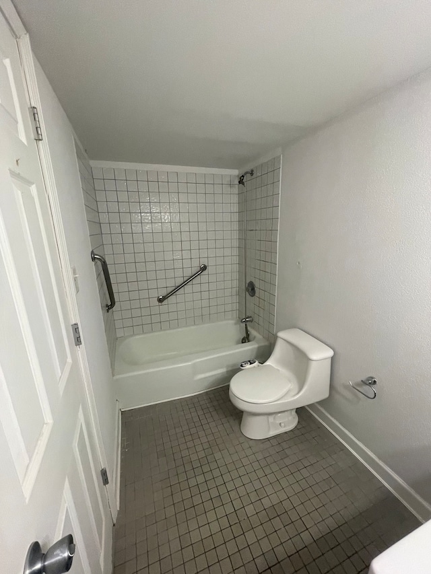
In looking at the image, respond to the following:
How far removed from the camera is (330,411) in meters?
1.68

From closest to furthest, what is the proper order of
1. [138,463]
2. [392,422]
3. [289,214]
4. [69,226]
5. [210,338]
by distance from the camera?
1. [69,226]
2. [392,422]
3. [138,463]
4. [289,214]
5. [210,338]

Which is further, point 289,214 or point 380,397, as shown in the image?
point 289,214

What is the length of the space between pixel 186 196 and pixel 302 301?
1548 millimetres

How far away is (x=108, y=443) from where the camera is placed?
1321 millimetres

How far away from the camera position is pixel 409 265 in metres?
1.11

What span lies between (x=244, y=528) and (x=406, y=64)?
213 cm

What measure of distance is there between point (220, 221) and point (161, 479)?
2247 millimetres

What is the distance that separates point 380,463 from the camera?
4.43 ft

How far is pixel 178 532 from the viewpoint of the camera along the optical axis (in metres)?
1.15

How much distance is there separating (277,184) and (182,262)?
1201 millimetres

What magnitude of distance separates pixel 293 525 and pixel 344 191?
1761 millimetres

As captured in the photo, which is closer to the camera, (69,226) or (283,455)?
(69,226)

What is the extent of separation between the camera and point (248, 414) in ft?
5.37

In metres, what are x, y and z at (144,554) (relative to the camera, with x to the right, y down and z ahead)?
(-0.32, 1.20, 1.07)

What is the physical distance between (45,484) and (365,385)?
4.96 ft

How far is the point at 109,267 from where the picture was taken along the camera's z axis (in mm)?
2311

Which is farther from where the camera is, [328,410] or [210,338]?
[210,338]

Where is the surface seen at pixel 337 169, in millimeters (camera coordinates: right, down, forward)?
(721, -695, 1416)

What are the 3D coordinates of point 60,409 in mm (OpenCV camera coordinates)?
(-426, 338, 662)

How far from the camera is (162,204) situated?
238cm

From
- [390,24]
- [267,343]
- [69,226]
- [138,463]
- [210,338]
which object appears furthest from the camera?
[210,338]

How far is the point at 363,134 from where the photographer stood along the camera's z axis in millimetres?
1245
